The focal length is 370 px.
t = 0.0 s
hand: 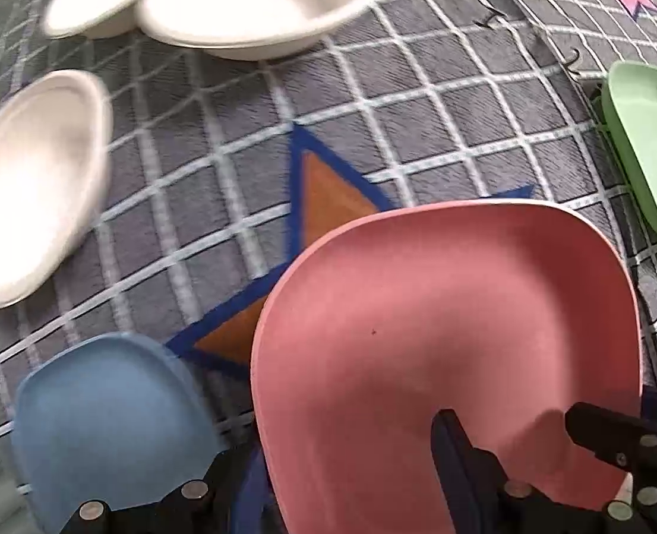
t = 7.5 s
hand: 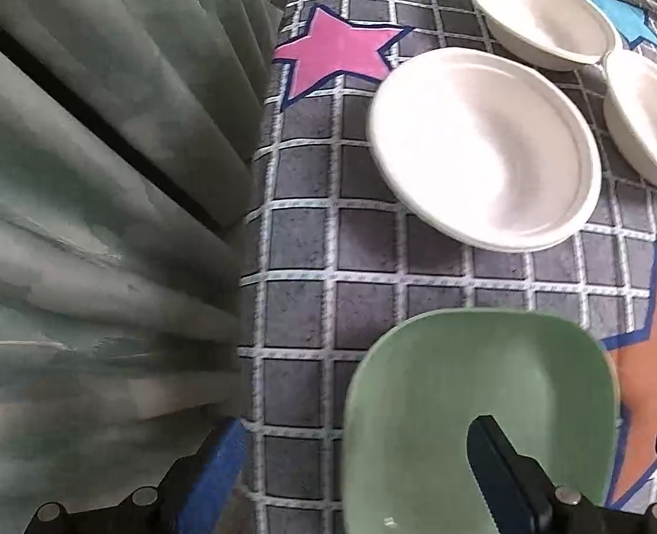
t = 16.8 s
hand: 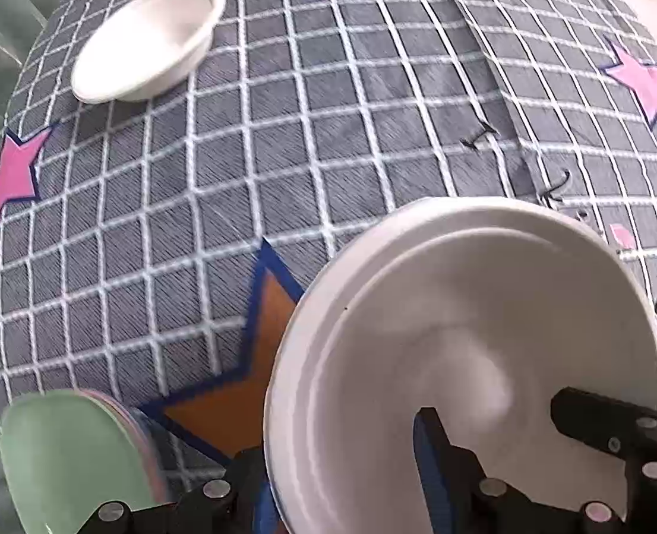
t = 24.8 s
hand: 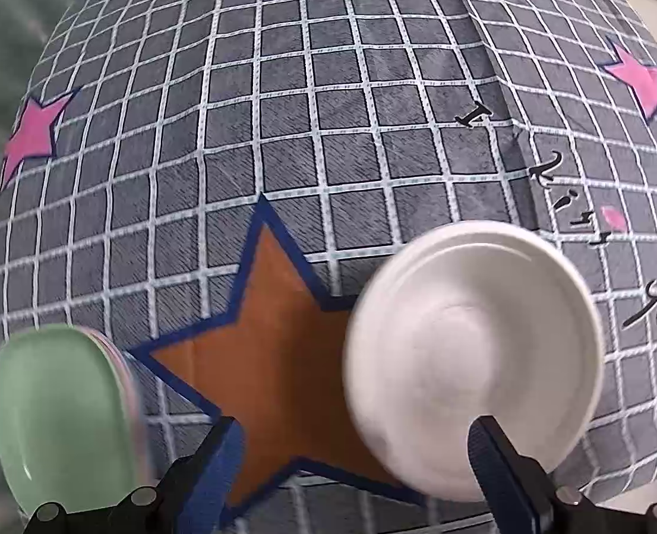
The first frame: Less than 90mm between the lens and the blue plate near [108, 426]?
No.
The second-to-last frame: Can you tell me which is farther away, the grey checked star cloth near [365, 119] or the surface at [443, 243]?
The grey checked star cloth near [365, 119].
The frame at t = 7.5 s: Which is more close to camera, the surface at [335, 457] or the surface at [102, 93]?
The surface at [335, 457].
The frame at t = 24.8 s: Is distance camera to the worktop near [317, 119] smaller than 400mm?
Yes.
